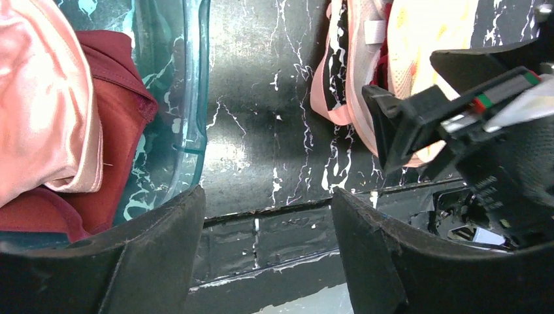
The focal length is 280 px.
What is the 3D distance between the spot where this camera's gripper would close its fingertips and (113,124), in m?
0.119

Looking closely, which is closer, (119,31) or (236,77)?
(119,31)

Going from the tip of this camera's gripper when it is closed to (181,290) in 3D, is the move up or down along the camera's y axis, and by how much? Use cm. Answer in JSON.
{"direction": "down", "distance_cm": 3.5}

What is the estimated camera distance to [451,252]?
0.214 feet

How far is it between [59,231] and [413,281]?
0.637 feet

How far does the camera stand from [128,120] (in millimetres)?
194

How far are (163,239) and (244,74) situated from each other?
0.199 metres

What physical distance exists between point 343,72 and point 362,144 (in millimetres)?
91

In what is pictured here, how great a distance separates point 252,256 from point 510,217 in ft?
0.763

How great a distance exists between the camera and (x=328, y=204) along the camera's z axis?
34.3 cm

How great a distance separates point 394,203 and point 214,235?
0.839 ft

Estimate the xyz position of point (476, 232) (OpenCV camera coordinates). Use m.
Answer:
(0.351, 0.125, 0.478)

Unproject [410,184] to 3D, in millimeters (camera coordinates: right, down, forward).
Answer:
(198, 36, 400)

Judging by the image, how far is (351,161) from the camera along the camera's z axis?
1.121ft

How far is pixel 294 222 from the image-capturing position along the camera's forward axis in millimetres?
326

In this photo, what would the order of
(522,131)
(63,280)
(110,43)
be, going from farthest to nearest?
(110,43)
(522,131)
(63,280)

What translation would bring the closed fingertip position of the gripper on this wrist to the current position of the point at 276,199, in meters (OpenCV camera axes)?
(0.007, 0.026, 0.158)

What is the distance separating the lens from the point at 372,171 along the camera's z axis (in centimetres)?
36.2

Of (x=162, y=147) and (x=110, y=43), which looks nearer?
(x=110, y=43)

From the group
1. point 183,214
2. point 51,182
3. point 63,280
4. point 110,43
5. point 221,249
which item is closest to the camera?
point 63,280

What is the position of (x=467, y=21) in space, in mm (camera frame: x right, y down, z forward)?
(225, -159, 320)

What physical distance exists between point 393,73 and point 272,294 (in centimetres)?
27.4

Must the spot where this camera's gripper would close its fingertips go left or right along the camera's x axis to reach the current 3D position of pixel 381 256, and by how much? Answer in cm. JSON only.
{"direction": "right", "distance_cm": 3.5}

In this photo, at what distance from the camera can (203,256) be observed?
0.940 ft

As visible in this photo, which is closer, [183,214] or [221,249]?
[183,214]

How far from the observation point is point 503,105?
0.135 m

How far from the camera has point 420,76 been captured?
0.271 metres
